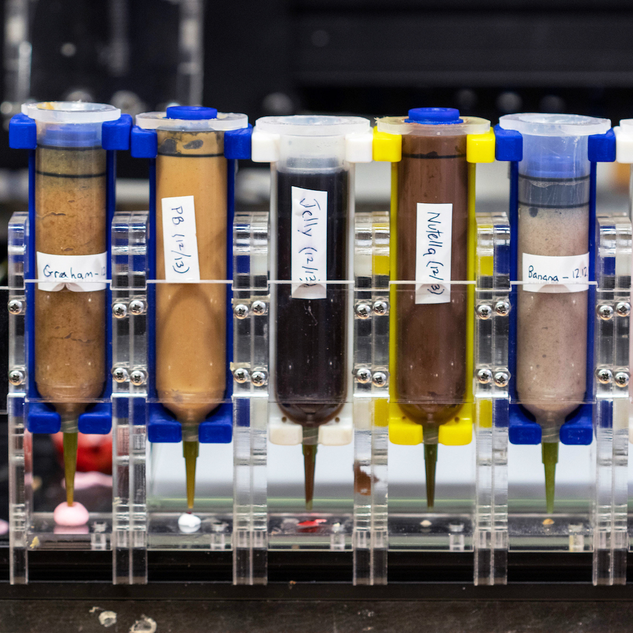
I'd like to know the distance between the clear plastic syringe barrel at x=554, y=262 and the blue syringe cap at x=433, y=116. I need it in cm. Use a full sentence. The real-world distance between the clear plastic syringe barrel at x=554, y=262 and the blue syringe cap at x=433, y=116 is approximately 6.7 cm.
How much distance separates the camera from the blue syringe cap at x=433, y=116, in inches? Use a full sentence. The estimated depth of the blue syringe cap at x=433, y=116 from the camera is 24.2 in.
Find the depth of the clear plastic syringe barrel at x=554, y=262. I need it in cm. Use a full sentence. The z-distance from the camera to the clear plastic syringe barrel at x=554, y=262 is 61.1 cm.
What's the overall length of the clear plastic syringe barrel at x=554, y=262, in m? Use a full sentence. The overall length of the clear plastic syringe barrel at x=554, y=262 works out to 0.115 m.
